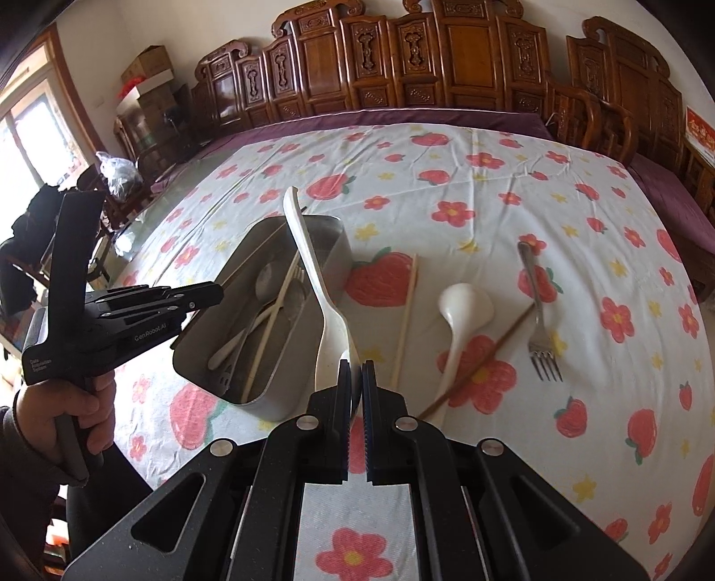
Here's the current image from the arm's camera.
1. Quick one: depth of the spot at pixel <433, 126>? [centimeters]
The depth is 52 cm.
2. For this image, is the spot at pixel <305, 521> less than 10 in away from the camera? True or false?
true
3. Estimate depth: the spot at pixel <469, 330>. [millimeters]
Close to 219 mm.
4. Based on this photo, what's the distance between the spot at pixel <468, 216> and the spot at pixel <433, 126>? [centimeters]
approx 36 cm
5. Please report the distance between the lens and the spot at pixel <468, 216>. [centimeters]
Approximately 32 cm.
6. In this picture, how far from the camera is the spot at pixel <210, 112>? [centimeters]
It's about 133 cm away.
